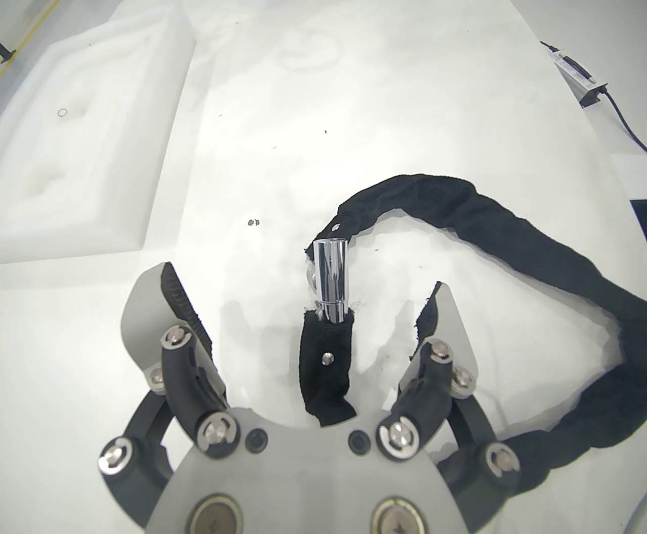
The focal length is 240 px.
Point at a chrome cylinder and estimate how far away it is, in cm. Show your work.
Position in the image: (331, 280)
Edge pixels: (330, 238), (331, 321)
Size in the image = √((331 − 330)² + (321 − 238)²) = 83 px
Actual size ≈ 4.5 cm
Distance from the camera = focal length × actual size ÷ size in the image = 240 × 4.5 ÷ 83 = 13.0 cm
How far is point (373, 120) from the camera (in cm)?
20.8
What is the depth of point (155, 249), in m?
0.19
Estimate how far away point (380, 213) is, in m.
0.16
